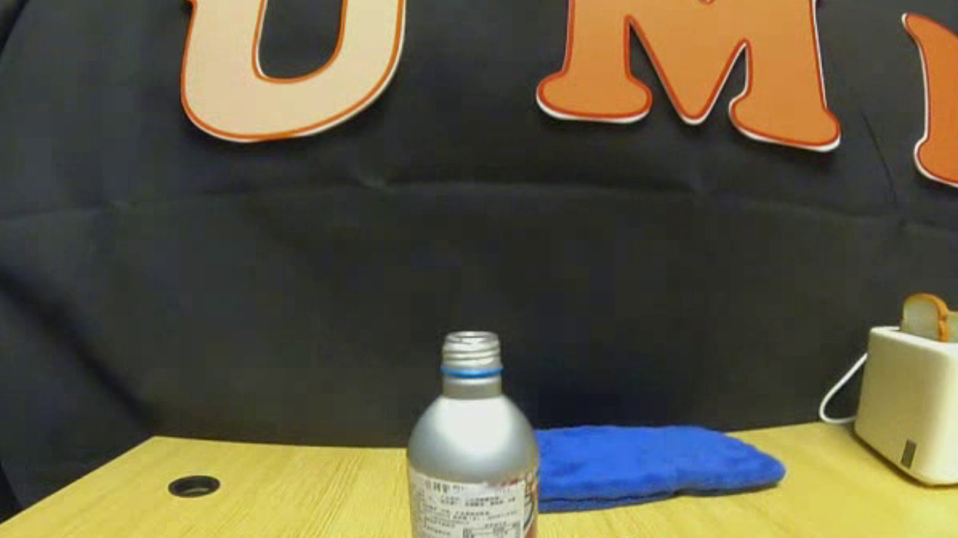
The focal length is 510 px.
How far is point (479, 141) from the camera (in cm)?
43.0
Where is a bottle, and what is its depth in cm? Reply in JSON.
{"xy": [468, 439], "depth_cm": 19.3}
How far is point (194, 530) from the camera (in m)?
0.319
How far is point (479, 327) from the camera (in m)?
0.484
